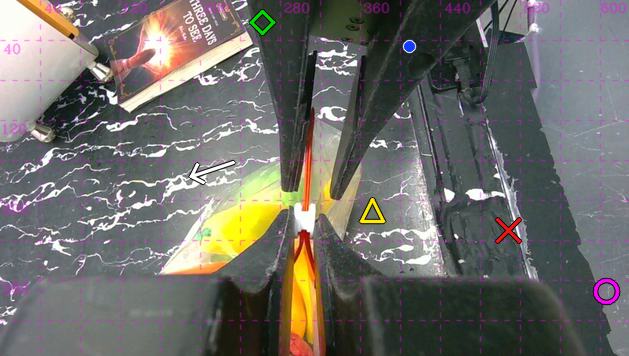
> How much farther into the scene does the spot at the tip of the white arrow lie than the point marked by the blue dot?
13 inches
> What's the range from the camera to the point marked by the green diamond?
4 inches
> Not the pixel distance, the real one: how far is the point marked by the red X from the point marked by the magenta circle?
4 inches
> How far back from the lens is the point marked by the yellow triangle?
14 inches
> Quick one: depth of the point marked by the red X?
13 inches
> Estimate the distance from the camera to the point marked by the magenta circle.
12 inches
